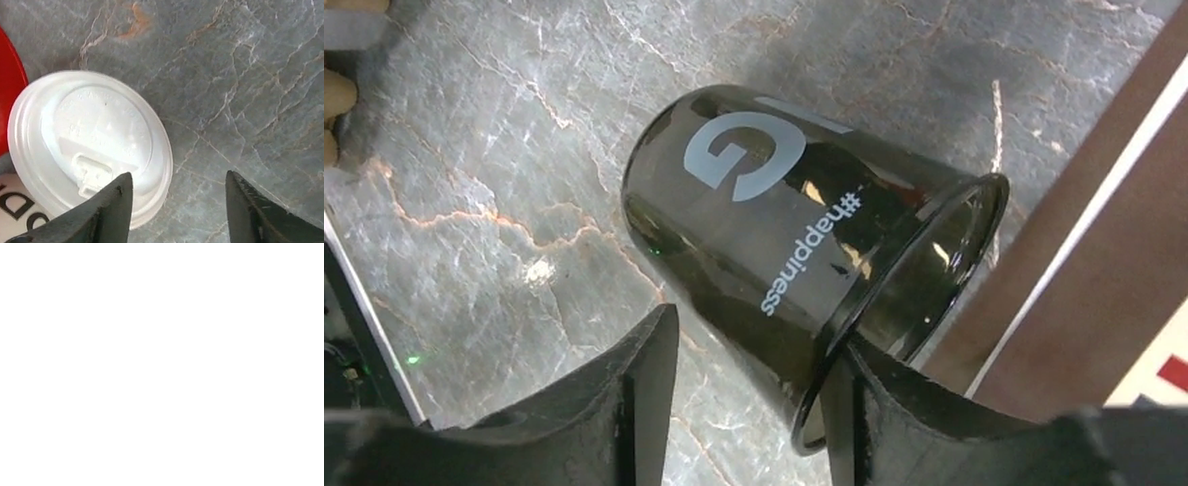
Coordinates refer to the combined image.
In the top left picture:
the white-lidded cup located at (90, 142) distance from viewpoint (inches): 7
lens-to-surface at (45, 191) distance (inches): 7
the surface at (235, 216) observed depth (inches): 5
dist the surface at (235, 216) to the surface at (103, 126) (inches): 3
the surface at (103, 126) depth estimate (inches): 7
